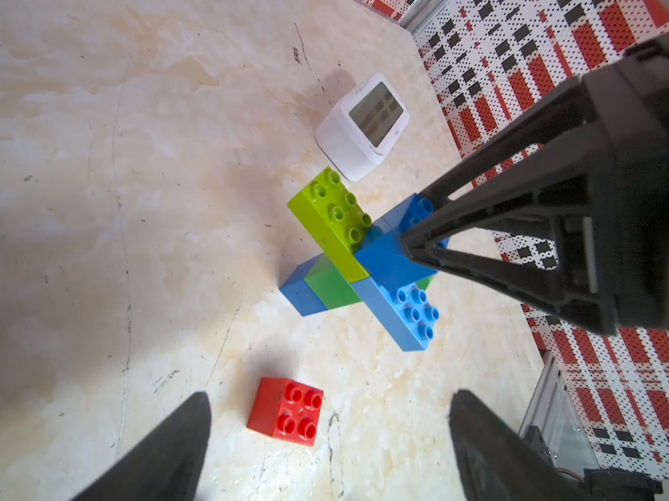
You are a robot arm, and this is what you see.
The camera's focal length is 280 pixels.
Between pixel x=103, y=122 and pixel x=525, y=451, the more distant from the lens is pixel x=103, y=122.
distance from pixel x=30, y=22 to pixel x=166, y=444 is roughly 26.5 cm
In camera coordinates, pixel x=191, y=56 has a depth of 24.7 cm.
